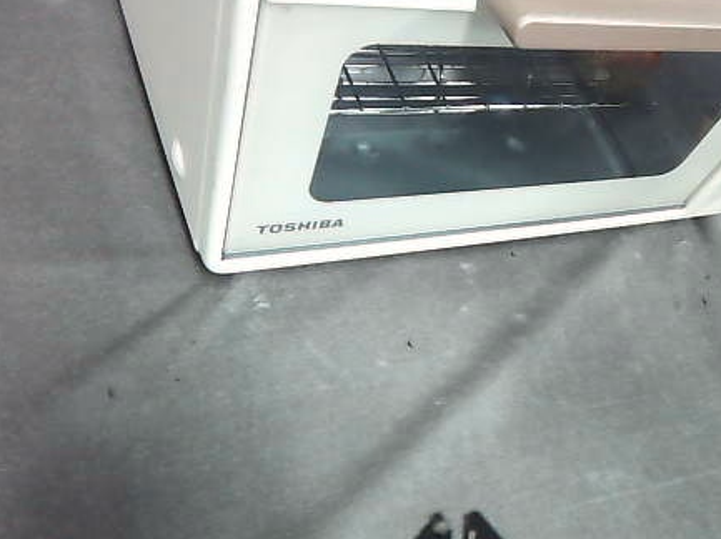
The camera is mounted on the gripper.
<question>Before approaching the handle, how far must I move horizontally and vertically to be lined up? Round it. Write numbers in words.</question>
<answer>Six centimetres right, nine centimetres up.</answer>
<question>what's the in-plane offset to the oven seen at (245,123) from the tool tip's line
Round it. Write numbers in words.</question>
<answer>Eight centimetres left, five centimetres up.</answer>
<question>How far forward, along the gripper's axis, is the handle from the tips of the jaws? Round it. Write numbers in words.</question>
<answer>Eighteen centimetres.</answer>
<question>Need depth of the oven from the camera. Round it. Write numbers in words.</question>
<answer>Twenty-seven centimetres.</answer>
